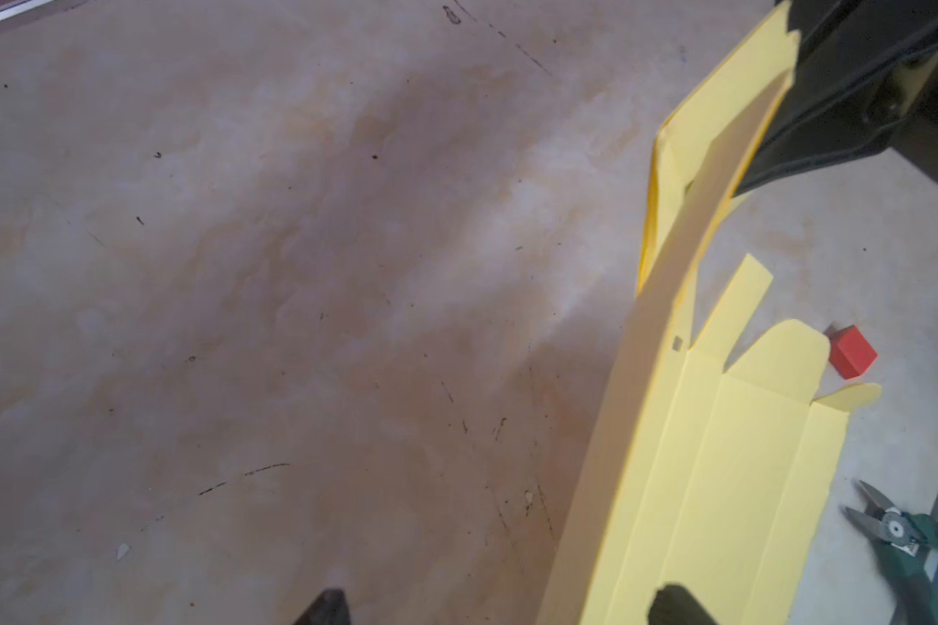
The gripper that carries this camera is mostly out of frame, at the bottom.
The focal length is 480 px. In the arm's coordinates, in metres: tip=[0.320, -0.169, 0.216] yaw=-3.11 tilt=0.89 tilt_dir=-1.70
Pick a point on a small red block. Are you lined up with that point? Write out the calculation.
Small red block: at (853, 356)
Where the gripper would land if lowered vertically: (431, 581)
Error right in the picture ~ 0.332 m
Error up in the picture ~ 0.153 m
Picture right, in the arm's axes = (cos(yaw), sin(yaw)) = (cos(-3.11), sin(-3.11)) = (-1.000, -0.032)
Picture up, in the arm's axes = (-sin(yaw), cos(yaw)) = (0.032, -1.000)
Move = error right * picture right + error up * picture up = 0.332 * (-1.000, -0.032) + 0.153 * (0.032, -1.000) = (-0.327, -0.164) m
Goal = tip + move = (0.320, -0.169) + (-0.327, -0.164) = (-0.007, -0.333) m
Distance to move = sqrt((-0.327)**2 + (-0.164)**2) = 0.366 m
Lined up (within 0.02 m)? 0.366 >= 0.02, so no
